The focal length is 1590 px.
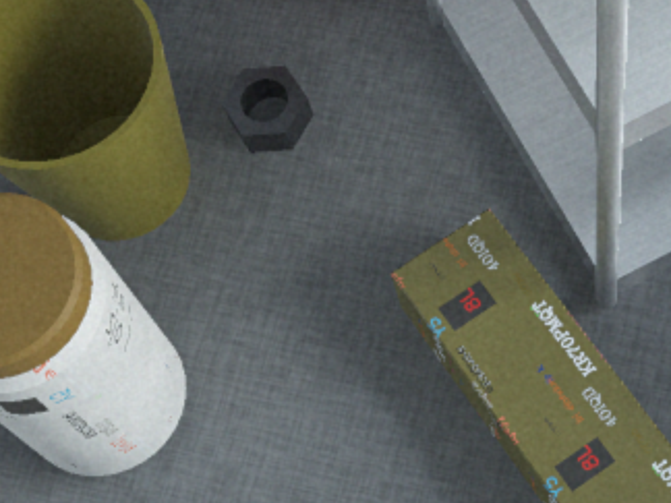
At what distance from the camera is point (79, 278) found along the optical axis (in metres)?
0.533

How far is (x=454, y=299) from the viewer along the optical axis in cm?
61.3

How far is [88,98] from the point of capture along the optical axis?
0.695 meters

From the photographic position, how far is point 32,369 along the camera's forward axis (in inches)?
21.08

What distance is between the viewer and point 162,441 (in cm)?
64.3

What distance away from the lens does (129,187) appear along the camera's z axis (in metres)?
0.636

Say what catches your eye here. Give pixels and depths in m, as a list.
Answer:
- box (587, 448): 0.583 m

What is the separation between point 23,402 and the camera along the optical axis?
21.74 inches
